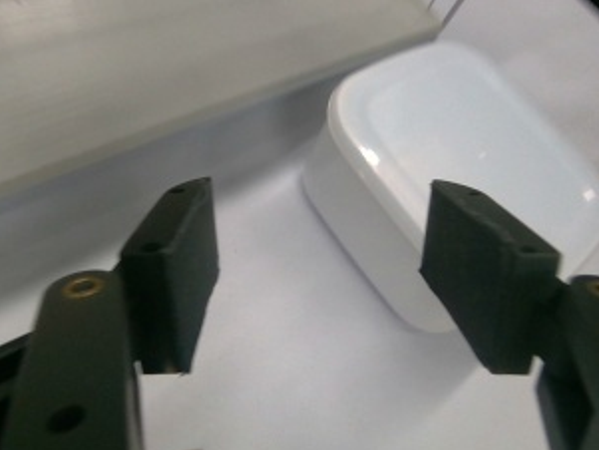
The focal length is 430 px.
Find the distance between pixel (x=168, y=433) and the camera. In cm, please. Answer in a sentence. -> The camera's distance to pixel (x=168, y=433) comes out to 16.6 cm.
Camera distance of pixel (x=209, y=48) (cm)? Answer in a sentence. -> The depth at pixel (x=209, y=48) is 24.1 cm.
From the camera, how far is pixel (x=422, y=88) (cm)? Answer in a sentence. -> From the viewpoint of this photo, pixel (x=422, y=88) is 20.4 cm away.
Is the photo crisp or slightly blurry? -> The photo is slightly blurry, with soft edges throughout.
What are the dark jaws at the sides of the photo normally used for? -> Gripping and holding objects
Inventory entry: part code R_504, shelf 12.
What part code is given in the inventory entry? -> R_504
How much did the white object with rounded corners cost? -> The photo doesn't show its price, so I can't tell.
